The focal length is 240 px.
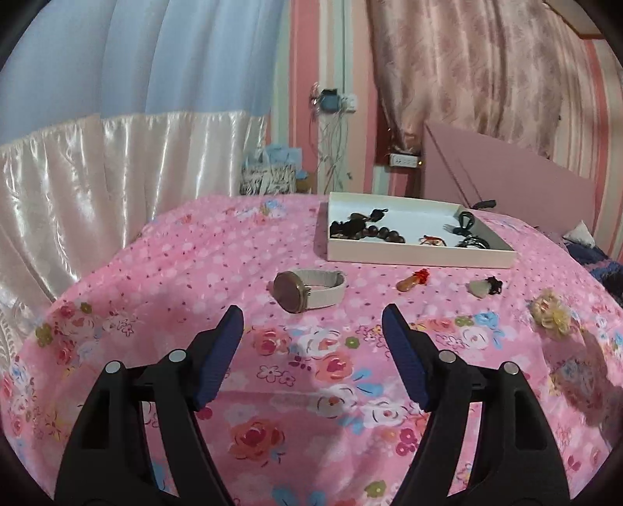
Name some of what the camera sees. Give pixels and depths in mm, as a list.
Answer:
- red-tasselled pendant (412,280): 279 mm
- white tray (420,257): 313 mm
- pink board (506,175): 982 mm
- white-strap watch (307,290): 228 mm

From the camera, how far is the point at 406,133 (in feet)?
3.50

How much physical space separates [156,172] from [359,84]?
1.00 m

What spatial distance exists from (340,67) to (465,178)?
2.746ft

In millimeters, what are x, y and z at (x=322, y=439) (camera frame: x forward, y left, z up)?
(120, -8, -124)

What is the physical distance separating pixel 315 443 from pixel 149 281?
9.91 inches

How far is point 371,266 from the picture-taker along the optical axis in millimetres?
317

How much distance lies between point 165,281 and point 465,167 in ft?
4.27

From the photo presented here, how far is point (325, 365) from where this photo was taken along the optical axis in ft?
0.58

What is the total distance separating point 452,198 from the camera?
3.432 ft

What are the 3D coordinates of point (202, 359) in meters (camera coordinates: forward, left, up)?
(0.071, 0.037, -0.038)

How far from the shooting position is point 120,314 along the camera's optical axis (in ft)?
0.65

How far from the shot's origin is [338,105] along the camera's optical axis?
100.6 centimetres

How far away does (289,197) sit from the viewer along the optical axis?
0.56 meters

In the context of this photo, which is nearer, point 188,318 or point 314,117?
point 188,318

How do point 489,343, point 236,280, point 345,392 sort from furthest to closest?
point 236,280 > point 489,343 > point 345,392

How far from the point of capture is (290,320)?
0.23 metres

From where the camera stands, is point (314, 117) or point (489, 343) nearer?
point (489, 343)
